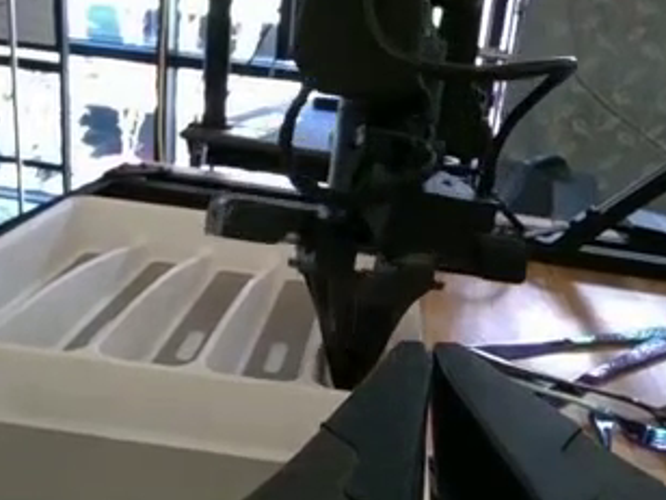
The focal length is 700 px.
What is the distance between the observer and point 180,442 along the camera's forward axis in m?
0.391

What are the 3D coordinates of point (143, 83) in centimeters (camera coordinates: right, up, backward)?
(-82.7, 72.8, -310.5)

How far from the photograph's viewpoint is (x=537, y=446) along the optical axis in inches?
2.75

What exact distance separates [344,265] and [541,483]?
316 mm

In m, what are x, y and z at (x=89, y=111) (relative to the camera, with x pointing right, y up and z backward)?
(-1.087, 0.618, -3.175)

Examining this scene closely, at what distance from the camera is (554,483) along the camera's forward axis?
6.2 centimetres

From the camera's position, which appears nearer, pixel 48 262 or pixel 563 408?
pixel 563 408

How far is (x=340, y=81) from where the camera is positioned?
322mm

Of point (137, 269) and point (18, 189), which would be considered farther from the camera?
point (18, 189)

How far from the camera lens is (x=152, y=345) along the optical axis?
0.498 m

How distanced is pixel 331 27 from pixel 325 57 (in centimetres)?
1.3

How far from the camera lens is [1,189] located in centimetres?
335.0

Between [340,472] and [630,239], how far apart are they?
836 mm

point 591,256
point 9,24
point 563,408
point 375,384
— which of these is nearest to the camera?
point 375,384

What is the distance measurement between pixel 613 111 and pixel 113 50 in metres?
2.116

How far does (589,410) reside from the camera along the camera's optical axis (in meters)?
0.463

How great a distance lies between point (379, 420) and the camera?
0.077 m

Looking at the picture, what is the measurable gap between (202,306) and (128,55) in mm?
2772

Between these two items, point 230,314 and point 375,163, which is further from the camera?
point 230,314

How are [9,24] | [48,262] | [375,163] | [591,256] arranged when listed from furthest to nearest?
[9,24] → [591,256] → [48,262] → [375,163]

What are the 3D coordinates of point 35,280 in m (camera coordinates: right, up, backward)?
(-0.234, -0.024, -0.558)

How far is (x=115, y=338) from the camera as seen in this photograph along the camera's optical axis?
450mm
